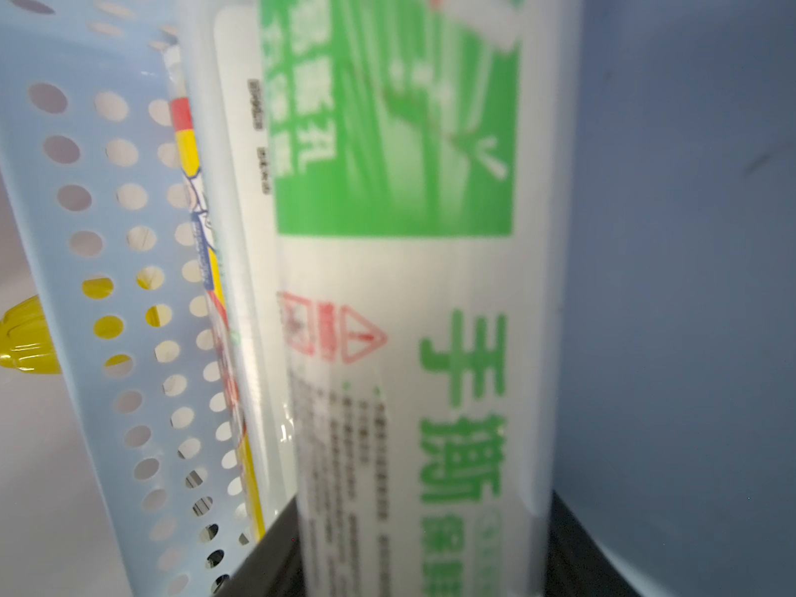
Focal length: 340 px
To bring the tool in line with the light blue basket at (80, 46), nudge it left.
In the pointing direction, the distance still to close between the jaws and the light blue basket at (80, 46) is 7.9 centimeters.
